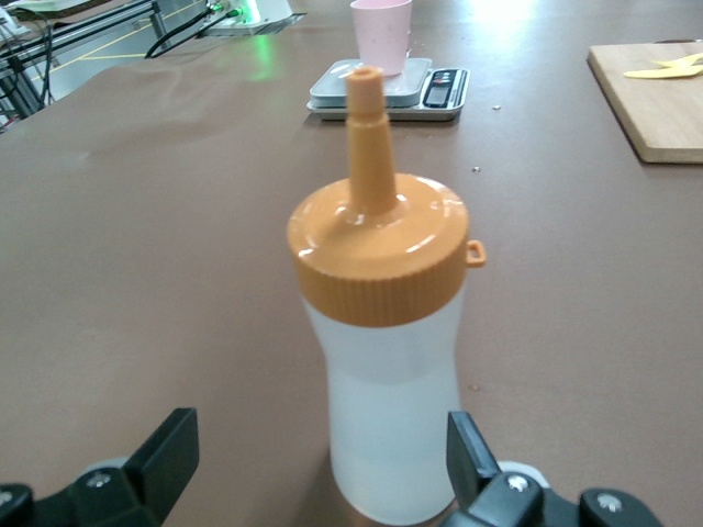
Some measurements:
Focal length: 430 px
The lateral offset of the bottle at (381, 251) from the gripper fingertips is 0.017 m to the right.
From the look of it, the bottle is 0.107 m from the camera.
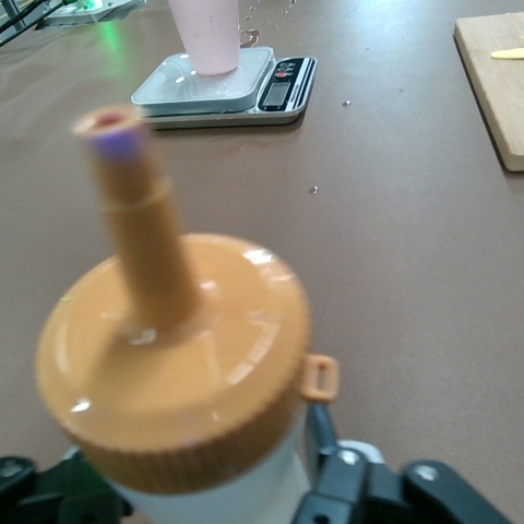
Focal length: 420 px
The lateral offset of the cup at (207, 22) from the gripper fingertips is 0.043 m to the left.
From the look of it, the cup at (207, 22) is 0.437 m from the camera.
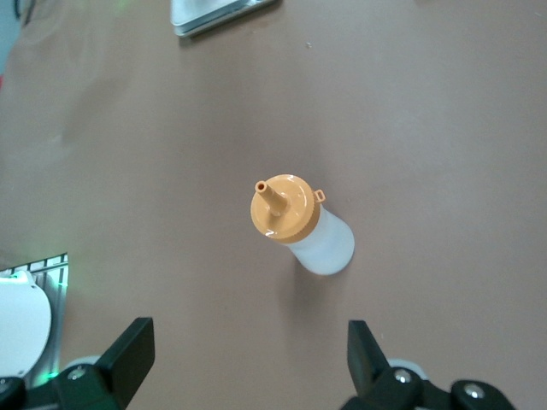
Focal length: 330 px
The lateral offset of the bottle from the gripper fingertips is 0.022 m to the right.
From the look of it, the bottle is 0.250 m from the camera.
